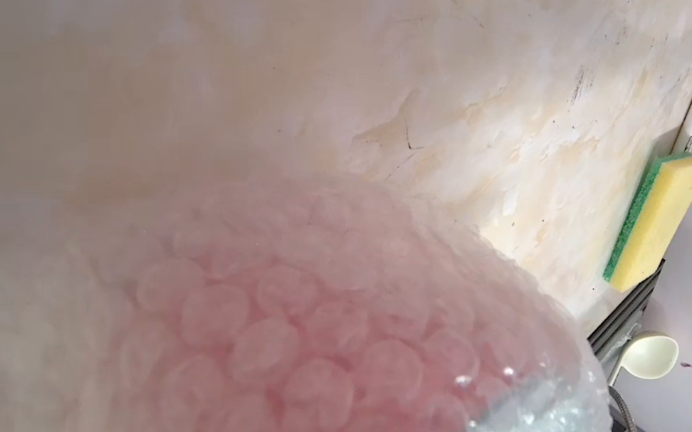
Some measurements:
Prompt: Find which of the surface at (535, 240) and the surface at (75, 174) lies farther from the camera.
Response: the surface at (535, 240)

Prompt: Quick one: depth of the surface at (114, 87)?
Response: 0.105m

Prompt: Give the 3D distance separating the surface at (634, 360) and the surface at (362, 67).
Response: 0.636m

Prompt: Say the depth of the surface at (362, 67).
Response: 0.140m

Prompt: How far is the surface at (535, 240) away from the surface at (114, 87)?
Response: 0.229m

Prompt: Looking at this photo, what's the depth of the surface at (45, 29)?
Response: 0.095m

